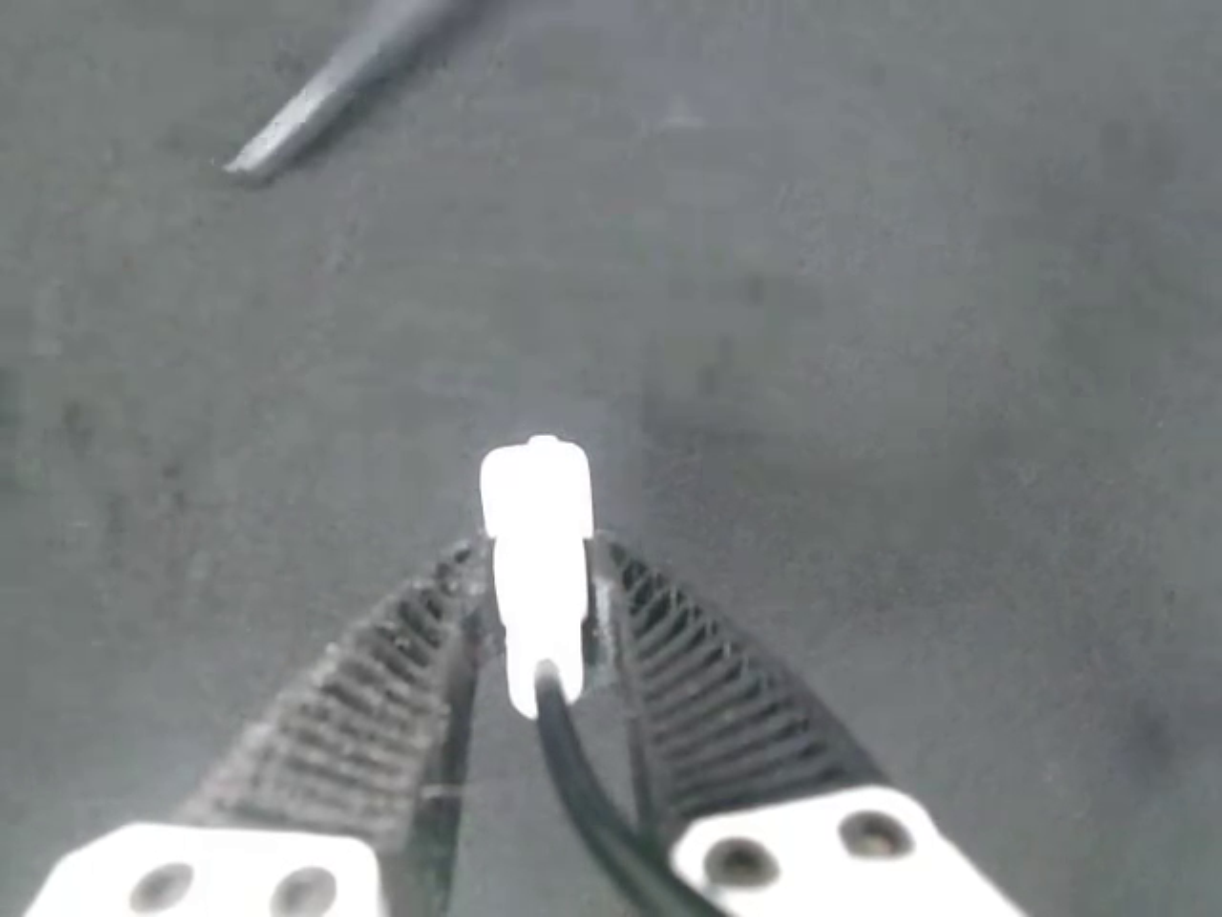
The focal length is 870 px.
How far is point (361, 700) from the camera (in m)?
0.092
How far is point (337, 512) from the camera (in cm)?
15.6
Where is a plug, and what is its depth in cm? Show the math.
Location: (539, 554)
Edge pixels: (495, 581), (586, 572)
Apparent span = √((586 - 495)² + (581 - 572)²) = 91 px
Real span ≈ 1.3 cm
Distance from the camera = focal length · real span / apparent span = 870 · 1.3 / 91 = 12.4 cm
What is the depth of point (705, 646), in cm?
10.1
